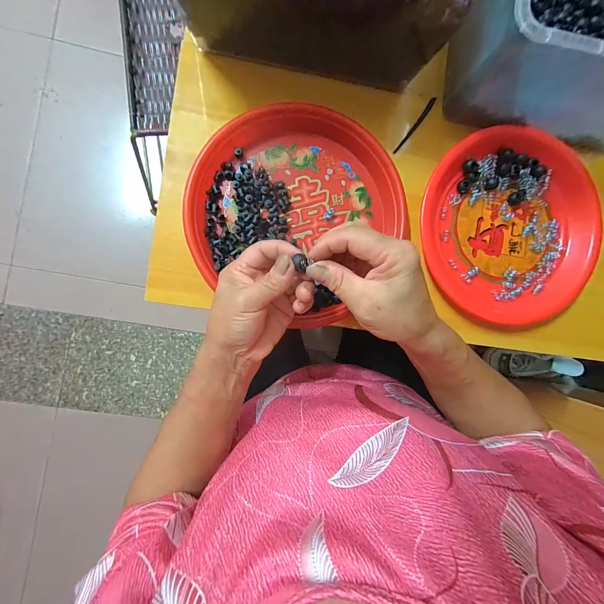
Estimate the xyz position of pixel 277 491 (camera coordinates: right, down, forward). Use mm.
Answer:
(-17, 133, 210)

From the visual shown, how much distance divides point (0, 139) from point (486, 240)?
1.616 m

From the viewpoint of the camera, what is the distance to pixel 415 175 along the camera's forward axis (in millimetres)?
437

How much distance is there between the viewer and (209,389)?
267 mm

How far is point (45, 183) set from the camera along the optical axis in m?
0.798

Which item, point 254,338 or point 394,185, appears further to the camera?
point 394,185

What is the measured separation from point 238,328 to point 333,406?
108mm

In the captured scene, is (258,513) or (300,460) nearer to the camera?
(258,513)

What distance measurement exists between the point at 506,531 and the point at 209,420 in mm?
232

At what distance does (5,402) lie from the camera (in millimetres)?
834

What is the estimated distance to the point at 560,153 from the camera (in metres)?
0.362

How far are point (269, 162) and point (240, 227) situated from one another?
8.3cm

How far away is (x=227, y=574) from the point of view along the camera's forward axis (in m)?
0.173

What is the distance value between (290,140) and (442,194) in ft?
0.627

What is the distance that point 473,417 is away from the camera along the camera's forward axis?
0.933ft

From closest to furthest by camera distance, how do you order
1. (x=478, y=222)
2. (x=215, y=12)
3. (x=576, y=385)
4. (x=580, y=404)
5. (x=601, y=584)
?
1. (x=601, y=584)
2. (x=215, y=12)
3. (x=478, y=222)
4. (x=580, y=404)
5. (x=576, y=385)

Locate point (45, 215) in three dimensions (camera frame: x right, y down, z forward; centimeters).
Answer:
(-69.5, -23.4, 81.1)

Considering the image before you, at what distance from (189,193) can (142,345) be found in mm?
648

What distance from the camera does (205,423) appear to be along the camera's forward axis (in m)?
0.281

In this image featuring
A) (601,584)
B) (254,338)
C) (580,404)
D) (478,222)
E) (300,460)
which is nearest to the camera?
(601,584)

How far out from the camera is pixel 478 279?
1.220 ft

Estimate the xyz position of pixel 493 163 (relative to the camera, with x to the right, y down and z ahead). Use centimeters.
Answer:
(23.4, -16.9, 36.5)

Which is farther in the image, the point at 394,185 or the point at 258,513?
the point at 394,185
